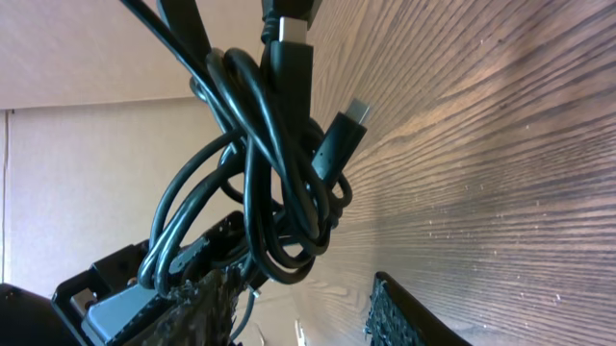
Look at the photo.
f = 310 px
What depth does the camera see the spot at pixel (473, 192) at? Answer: Approx. 21 centimetres
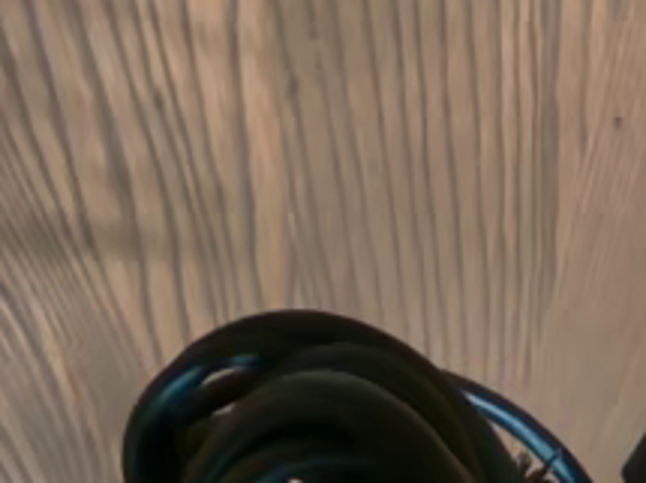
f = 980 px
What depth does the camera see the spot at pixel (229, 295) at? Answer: Approx. 29 centimetres
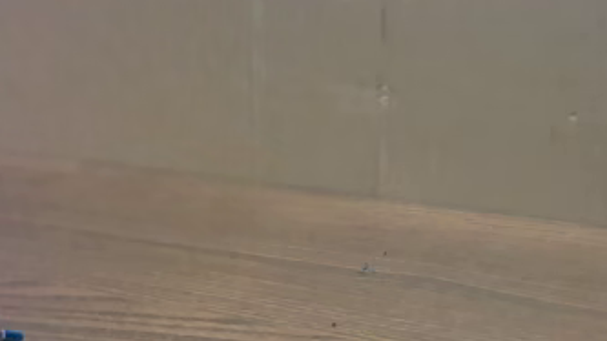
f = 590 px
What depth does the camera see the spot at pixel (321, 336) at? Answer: Approx. 42 centimetres
